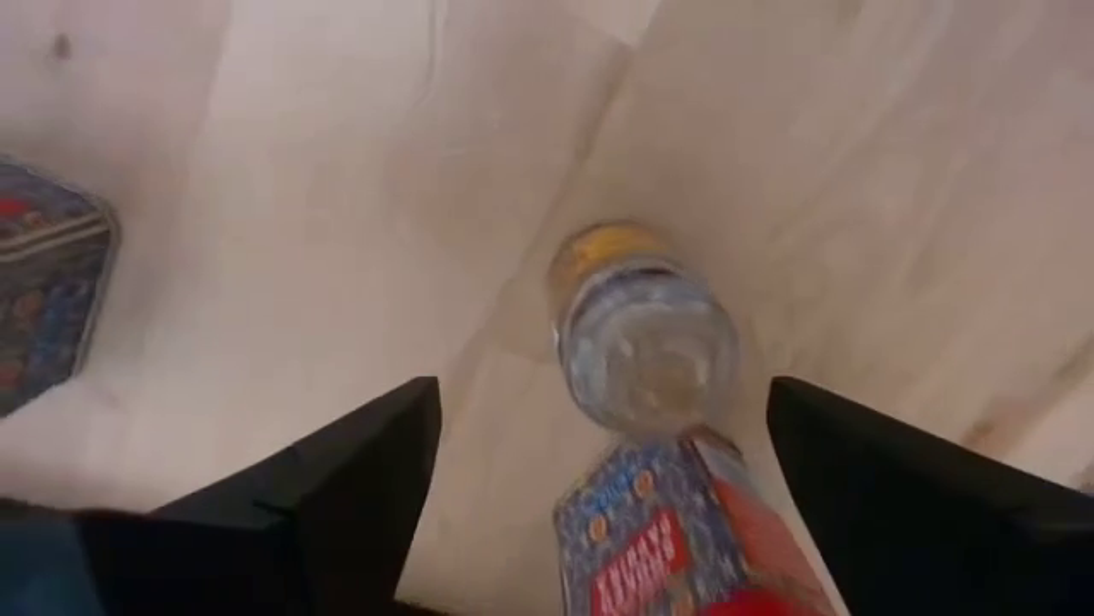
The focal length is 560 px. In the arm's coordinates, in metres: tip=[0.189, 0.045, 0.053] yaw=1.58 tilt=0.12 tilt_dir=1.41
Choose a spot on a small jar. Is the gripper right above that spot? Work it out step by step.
Small jar: pixel (646, 343)
Where the gripper would land: (592, 383)
Offset right in the picture ~ 0.012 m
Offset up in the picture ~ 0.009 m
Picture right, in the arm's axes = (cos(yaw), sin(yaw)) = (cos(1.58), sin(1.58)) = (-0.009, 1.000)
Picture up, in the arm's axes = (-sin(yaw), cos(yaw)) = (-1.000, -0.009)
Move = offset right * picture right + offset up * picture up = 0.012 * (-0.009, 1.000) + 0.009 * (-1.000, -0.009) = (-0.009, 0.012) m
New position = tip + move = (0.189, 0.045) + (-0.009, 0.012) = (0.180, 0.057) m
Length of the move = sqrt((-0.009)**2 + 0.012**2) = 0.015 m
Lined up (within 0.02 m)? 0.015 < 0.02, so yes
